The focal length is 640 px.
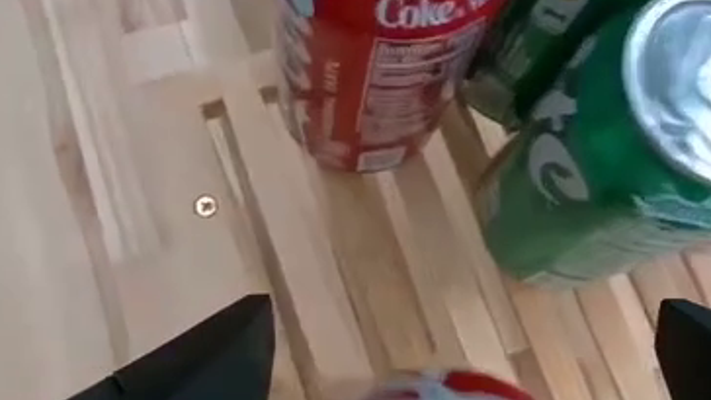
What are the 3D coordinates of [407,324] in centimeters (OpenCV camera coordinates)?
(2.1, 4.8, 24.4)

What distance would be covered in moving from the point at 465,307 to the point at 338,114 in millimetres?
97

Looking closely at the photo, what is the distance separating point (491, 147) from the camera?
267 mm

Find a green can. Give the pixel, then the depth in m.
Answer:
(674, 125), 0.133 m

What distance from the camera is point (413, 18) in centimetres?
15.0

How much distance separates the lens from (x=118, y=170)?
1.393ft

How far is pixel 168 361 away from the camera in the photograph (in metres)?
0.080

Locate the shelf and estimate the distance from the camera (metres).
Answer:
(370, 283), 0.247 metres

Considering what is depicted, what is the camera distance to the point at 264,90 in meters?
0.267

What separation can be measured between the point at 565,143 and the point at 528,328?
10.9 cm

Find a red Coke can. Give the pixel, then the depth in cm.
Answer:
(379, 6), 14.8 cm

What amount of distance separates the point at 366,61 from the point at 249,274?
0.111 m

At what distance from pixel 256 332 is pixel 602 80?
0.102m

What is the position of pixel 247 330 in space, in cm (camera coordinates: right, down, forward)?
(-1.5, 1.9, 9.1)

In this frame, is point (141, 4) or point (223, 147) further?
point (141, 4)

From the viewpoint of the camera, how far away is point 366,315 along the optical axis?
24.4cm

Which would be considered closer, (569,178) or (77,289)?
(569,178)

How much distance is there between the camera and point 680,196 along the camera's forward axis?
0.457 ft

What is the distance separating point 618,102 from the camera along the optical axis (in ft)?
0.462

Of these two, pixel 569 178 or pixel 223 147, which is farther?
pixel 223 147
